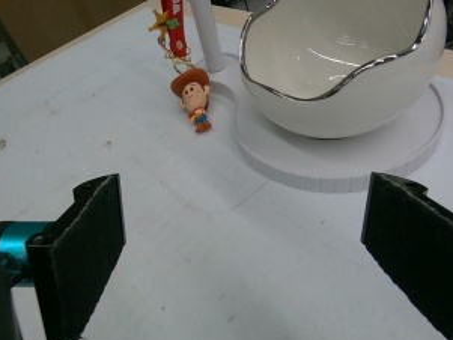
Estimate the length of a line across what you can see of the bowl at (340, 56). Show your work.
Actual span ≈ 12.3 cm
Edge pixels: (241, 69), (435, 69)
Span in pixels = 435 - 241 = 194 px
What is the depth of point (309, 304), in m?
0.19
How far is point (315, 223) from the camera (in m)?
0.22
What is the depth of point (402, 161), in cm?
22.4
